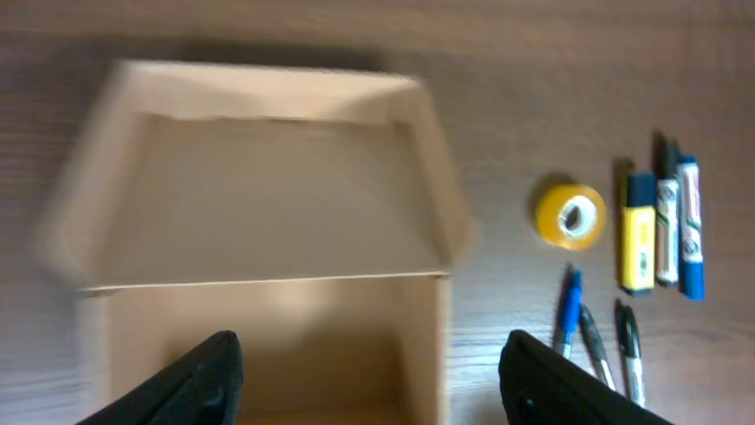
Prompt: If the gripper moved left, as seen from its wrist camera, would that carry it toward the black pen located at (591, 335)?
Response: no

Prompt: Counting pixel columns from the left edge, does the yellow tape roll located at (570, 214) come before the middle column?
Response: no

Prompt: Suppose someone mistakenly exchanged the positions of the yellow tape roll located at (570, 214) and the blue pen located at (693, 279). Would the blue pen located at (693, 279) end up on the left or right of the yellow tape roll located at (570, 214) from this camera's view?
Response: left

